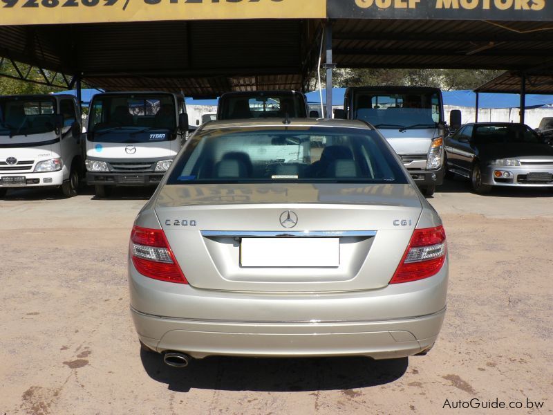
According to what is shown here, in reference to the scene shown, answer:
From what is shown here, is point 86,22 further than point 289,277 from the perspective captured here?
Yes

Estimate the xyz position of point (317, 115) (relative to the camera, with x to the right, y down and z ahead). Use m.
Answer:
(0.99, -2.20, 14.69)

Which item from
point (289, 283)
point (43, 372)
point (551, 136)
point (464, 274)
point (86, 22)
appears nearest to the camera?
point (289, 283)

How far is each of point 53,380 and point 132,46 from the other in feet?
60.3

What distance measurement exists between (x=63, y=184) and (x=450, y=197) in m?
7.76

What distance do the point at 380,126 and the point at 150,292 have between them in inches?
370

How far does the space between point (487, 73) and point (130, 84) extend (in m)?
44.1

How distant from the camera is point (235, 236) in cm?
308

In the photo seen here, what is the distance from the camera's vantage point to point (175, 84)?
2570cm

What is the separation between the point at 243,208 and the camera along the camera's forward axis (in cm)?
311

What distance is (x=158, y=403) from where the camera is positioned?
11.1 ft

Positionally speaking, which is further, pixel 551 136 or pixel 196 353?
pixel 551 136

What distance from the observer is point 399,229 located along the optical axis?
3129 mm

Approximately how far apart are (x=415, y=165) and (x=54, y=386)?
9.10 m

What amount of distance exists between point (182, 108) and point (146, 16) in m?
2.55

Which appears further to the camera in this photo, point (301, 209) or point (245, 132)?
point (245, 132)

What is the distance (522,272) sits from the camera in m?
6.22

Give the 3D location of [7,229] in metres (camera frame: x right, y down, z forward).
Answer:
(-3.91, 0.32, 8.89)

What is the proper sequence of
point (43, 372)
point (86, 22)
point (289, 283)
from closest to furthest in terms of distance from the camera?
point (289, 283) → point (43, 372) → point (86, 22)

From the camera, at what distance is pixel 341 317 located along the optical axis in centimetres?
303

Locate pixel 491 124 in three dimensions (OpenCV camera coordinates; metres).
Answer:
(5.01, -1.94, 14.27)

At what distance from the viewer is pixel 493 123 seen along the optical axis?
575 inches

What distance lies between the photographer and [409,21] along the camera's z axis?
43.0 feet
